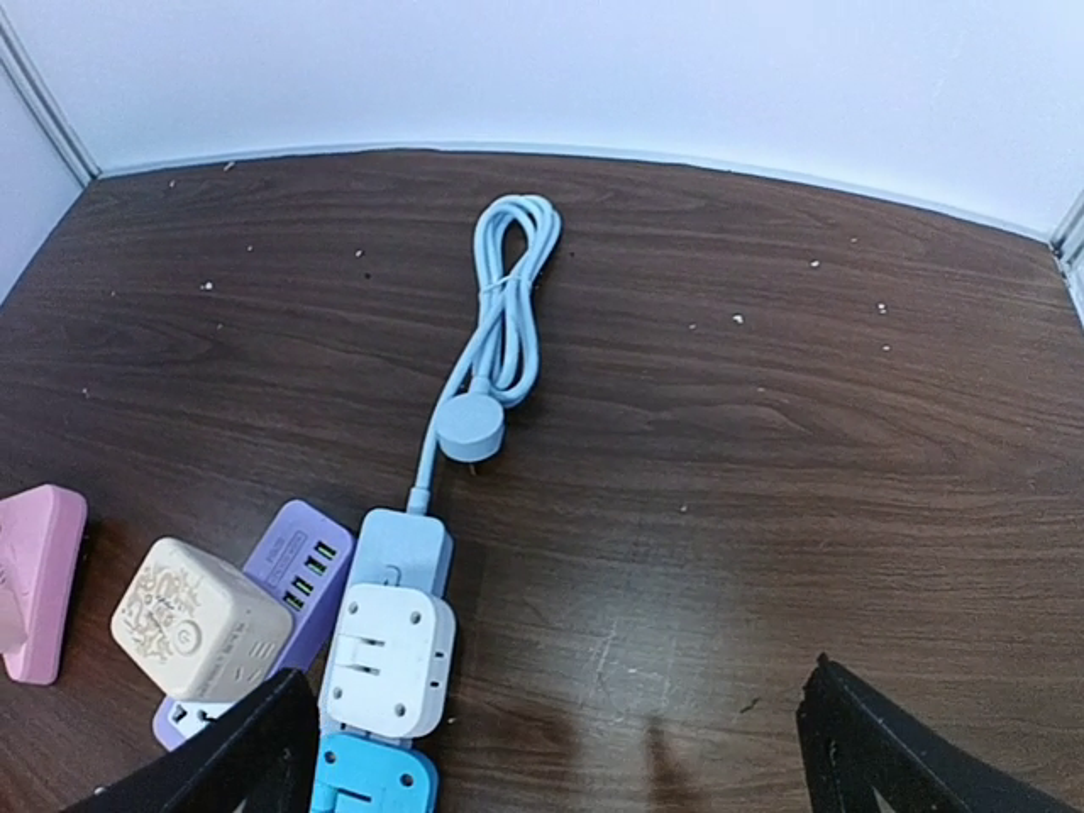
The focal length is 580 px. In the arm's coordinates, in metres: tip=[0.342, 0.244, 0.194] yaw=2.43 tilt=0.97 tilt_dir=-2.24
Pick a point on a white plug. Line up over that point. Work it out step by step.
White plug: at (388, 659)
Going straight down, the gripper lands at: (589, 719)
Offset right in the picture ≈ -0.081 m
Offset up in the picture ≈ 0.023 m
Picture right, in the arm's axes = (cos(yaw), sin(yaw)) = (cos(2.43), sin(2.43)) = (-0.757, 0.653)
Picture up, in the arm's axes = (-sin(yaw), cos(yaw)) = (-0.653, -0.757)
Move = offset right × picture right + offset up × picture up = -0.081 × (-0.757, 0.653) + 0.023 × (-0.653, -0.757) = (0.046, -0.070) m
Target = tip + move = (0.342, 0.244) + (0.046, -0.070) = (0.388, 0.174) m
Length of the move = √(0.046² + (-0.070)²) = 0.084 m
Already lined up (within 0.02 m)? 0.084 ≥ 0.02, so no
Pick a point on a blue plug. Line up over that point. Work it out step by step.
Blue plug: at (373, 783)
Going straight down, the gripper lands at: (589, 719)
Offset right in the picture ≈ -0.090 m
Offset up in the picture ≈ -0.032 m
Picture right, in the arm's axes = (cos(yaw), sin(yaw)) = (cos(2.43), sin(2.43)) = (-0.757, 0.653)
Picture up, in the arm's axes = (-sin(yaw), cos(yaw)) = (-0.653, -0.757)
Move = offset right × picture right + offset up × picture up = -0.090 × (-0.757, 0.653) + (-0.032) × (-0.653, -0.757) = (0.089, -0.035) m
Target = tip + move = (0.342, 0.244) + (0.089, -0.035) = (0.431, 0.209) m
Length of the move = √(0.089² + (-0.035)²) = 0.096 m
Already lined up (within 0.02 m)? 0.096 ≥ 0.02, so no
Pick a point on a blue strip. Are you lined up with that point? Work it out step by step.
Blue strip: at (405, 551)
Going straight down, the gripper lands at: (589, 719)
Offset right in the picture ≈ -0.085 m
Offset up in the picture ≈ 0.080 m
Picture right, in the arm's axes = (cos(yaw), sin(yaw)) = (cos(2.43), sin(2.43)) = (-0.757, 0.653)
Picture up, in the arm's axes = (-sin(yaw), cos(yaw)) = (-0.653, -0.757)
Move = offset right × picture right + offset up × picture up = -0.085 × (-0.757, 0.653) + 0.080 × (-0.653, -0.757) = (0.012, -0.116) m
Target = tip + move = (0.342, 0.244) + (0.012, -0.116) = (0.354, 0.128) m
Length of the move = √(0.012² + (-0.116)²) = 0.117 m
Lined up (within 0.02 m)? 0.117 ≥ 0.02, so no
